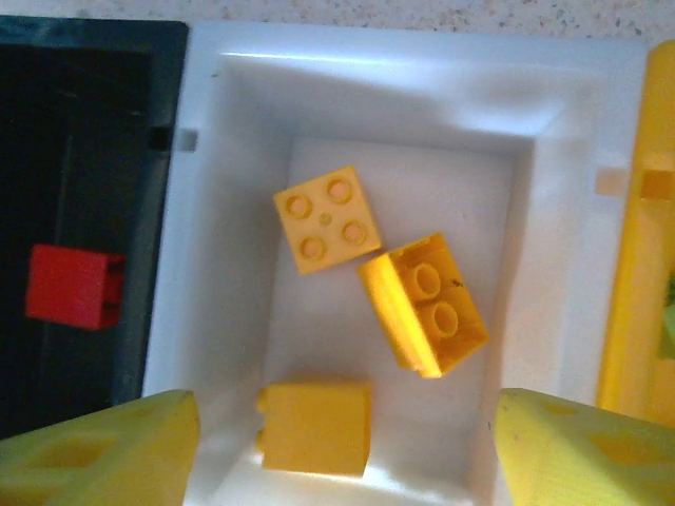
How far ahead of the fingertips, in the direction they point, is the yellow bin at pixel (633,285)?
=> 0.6 inches
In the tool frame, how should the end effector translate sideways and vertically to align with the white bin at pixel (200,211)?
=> 1.6 inches to the left and 1.2 inches up
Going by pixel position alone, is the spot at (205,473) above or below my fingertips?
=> below
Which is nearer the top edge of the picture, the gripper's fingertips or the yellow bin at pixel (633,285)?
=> the yellow bin at pixel (633,285)
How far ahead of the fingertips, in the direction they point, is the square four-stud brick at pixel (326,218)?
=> 2.8 inches
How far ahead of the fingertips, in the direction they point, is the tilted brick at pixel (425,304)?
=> 2.6 inches
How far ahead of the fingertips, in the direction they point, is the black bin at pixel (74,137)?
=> 5.7 inches
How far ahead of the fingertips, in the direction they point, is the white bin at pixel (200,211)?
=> 1.7 inches
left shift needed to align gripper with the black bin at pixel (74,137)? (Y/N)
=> Y
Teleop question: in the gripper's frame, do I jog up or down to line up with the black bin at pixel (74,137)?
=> up
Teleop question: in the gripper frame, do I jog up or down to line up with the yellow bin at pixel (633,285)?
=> up
